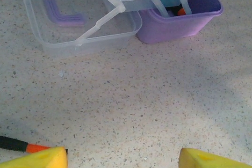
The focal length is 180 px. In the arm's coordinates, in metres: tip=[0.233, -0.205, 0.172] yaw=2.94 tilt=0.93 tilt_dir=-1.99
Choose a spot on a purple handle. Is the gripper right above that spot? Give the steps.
Purple handle: at (66, 19)
Going straight down, the gripper lands at: (88, 166)
Gap right in the image ≈ -0.057 m
Gap up in the image ≈ 0.228 m
Image right, in the arm's axes = (cos(yaw), sin(yaw)) = (cos(2.94), sin(2.94)) = (-0.980, 0.200)
Image up, in the arm's axes = (-sin(yaw), cos(yaw)) = (-0.200, -0.980)
Move = gap right × image right + gap up × image up = -0.057 × (-0.980, 0.200) + 0.228 × (-0.200, -0.980) = (0.010, -0.235) m
Goal = tip + move = (0.233, -0.205) + (0.010, -0.235) = (0.243, -0.440) m
Length of the move = √(0.010² + (-0.235)²) = 0.235 m
Lined up (within 0.02 m)? 0.235 ≥ 0.02, so no
